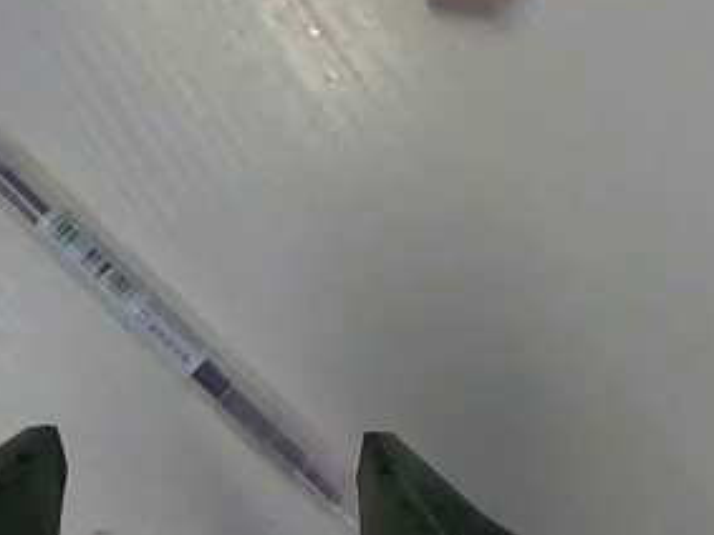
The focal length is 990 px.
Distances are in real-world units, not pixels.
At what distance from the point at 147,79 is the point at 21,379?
7.5 cm

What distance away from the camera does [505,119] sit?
22.1 cm

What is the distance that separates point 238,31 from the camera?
0.715 feet

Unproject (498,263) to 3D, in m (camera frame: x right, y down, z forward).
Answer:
(0.030, -0.001, 0.224)

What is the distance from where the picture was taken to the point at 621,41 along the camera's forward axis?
8.63 inches

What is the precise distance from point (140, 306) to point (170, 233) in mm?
18

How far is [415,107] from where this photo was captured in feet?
0.72

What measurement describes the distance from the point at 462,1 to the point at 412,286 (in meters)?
0.06

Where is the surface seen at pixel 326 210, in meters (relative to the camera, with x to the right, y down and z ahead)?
(-0.007, -0.012, 0.222)

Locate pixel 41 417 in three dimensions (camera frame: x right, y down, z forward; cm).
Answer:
(-7.4, 3.5, 22.6)

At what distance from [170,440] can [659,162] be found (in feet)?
0.41

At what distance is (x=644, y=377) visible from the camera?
8.92 inches

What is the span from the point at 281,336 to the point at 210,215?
0.03 metres

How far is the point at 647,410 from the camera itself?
227 mm

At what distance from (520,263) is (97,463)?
108 mm

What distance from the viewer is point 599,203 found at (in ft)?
0.73

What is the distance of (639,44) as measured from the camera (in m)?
0.22

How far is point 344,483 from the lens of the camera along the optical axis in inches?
8.99
